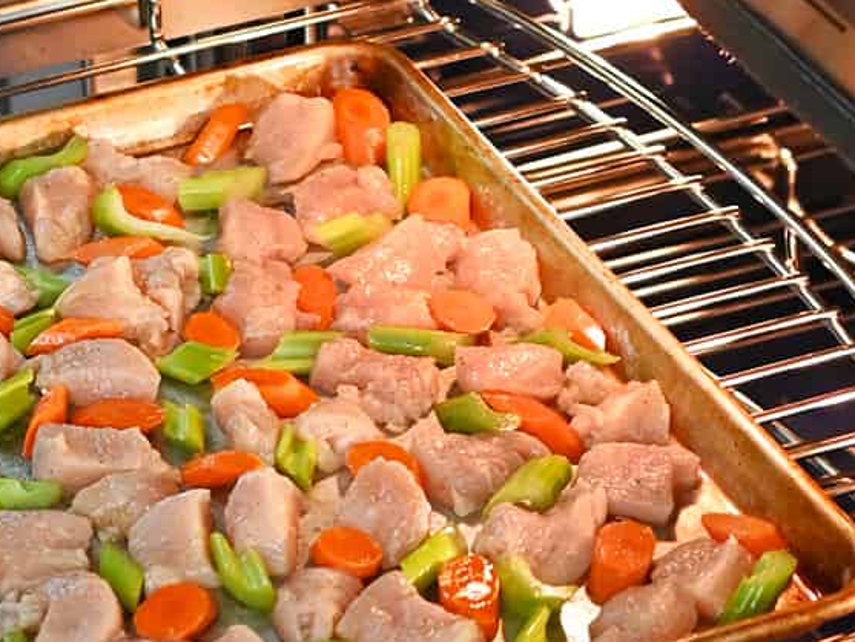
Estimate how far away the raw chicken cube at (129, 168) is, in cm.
311.5
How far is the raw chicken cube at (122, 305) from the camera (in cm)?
303.0
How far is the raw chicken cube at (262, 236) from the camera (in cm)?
306.0
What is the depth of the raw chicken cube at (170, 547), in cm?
291.6
